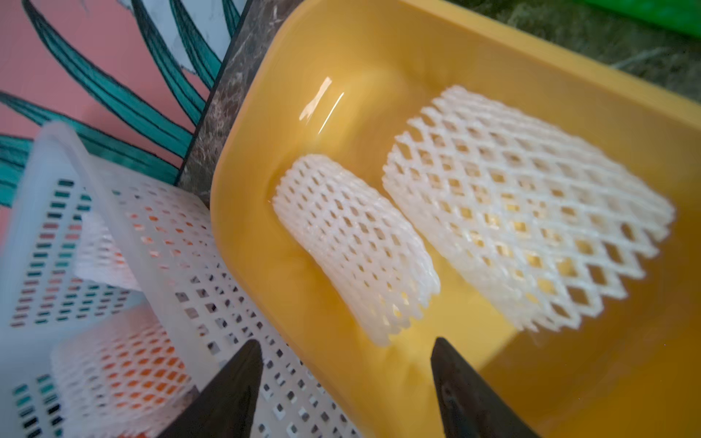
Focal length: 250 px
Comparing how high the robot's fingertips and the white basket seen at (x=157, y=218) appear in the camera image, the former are lower.
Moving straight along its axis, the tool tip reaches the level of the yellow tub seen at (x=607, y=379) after 1.2 centimeters.
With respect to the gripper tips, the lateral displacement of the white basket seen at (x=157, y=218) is 12.9 centimeters to the left.
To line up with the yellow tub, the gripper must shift right.
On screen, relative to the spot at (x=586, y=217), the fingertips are lower.
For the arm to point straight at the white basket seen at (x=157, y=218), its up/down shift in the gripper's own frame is 0.8 centimeters up.
